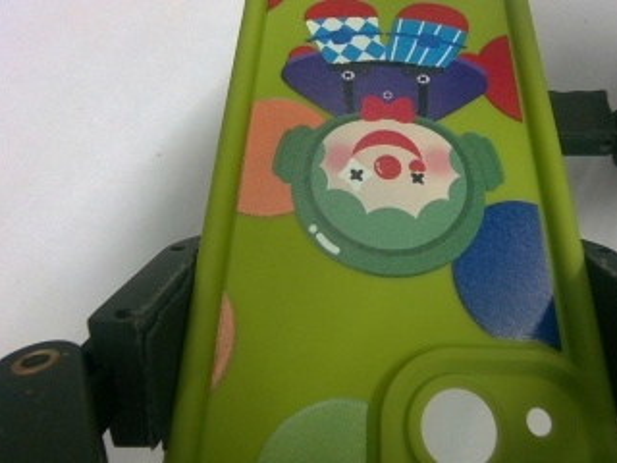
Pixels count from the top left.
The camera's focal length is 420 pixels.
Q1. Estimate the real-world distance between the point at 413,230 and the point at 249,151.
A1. That's roughly 3.6 cm.

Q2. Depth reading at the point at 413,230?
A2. The point at 413,230 sits about 7.5 cm away.

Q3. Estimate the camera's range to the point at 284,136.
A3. That's 8.5 cm.

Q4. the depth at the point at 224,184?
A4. I'd say 8.1 cm.

